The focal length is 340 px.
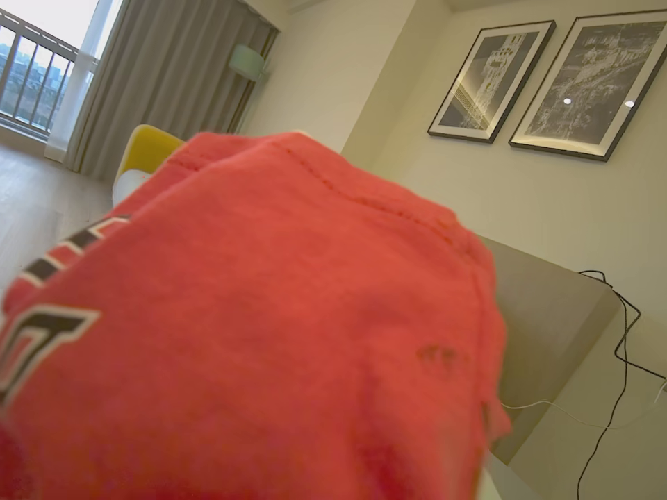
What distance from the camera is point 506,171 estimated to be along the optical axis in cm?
163.7

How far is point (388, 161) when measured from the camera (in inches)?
86.04

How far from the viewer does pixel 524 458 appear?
44.03 inches

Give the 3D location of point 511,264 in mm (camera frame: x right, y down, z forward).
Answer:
(577, 47, 1151)

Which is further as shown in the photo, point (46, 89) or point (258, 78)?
point (258, 78)

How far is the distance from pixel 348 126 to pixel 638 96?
133.3 cm

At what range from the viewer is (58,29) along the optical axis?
2.511 m

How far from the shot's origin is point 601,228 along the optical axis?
132.2 centimetres

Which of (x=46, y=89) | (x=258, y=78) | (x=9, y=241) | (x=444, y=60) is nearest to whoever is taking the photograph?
(x=9, y=241)

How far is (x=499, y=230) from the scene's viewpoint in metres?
1.592

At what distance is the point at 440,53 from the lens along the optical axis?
209.7cm

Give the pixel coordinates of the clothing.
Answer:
(256,334)

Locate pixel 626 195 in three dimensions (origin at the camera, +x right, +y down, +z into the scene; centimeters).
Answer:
(106.2, -19.8, 128.9)

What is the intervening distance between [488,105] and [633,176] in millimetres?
735

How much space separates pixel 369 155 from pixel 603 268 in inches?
53.71

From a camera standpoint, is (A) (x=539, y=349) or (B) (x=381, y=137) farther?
(B) (x=381, y=137)

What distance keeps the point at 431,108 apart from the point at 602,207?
1071 millimetres

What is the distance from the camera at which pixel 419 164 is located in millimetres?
2005
